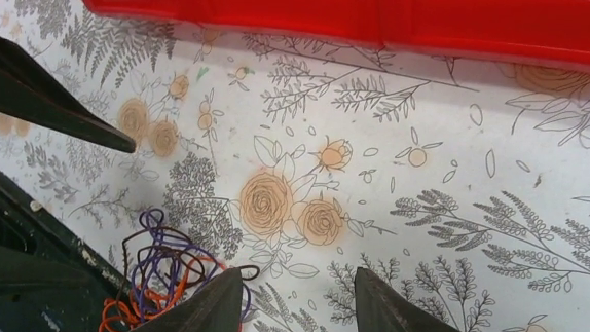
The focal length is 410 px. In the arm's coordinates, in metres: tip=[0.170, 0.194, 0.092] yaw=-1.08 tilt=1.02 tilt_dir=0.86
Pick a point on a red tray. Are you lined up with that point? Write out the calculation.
Red tray: at (448, 13)
Going straight down, the gripper lands at: (375, 266)
Gap right in the image ≈ 0.048 m
Gap up in the image ≈ 0.103 m
Image right, in the arm's axes = (cos(yaw), sin(yaw)) = (cos(-1.08), sin(-1.08)) = (0.471, -0.882)
Image up, in the arm's axes = (-sin(yaw), cos(yaw)) = (0.882, 0.471)
Move = gap right × image right + gap up × image up = 0.048 × (0.471, -0.882) + 0.103 × (0.882, 0.471) = (0.113, 0.006) m
Target = tip + move = (0.170, 0.194) + (0.113, 0.006) = (0.283, 0.200) m
Distance to move = √(0.113² + 0.006²) = 0.113 m
Lined up (within 0.02 m)? 0.113 ≥ 0.02, so no
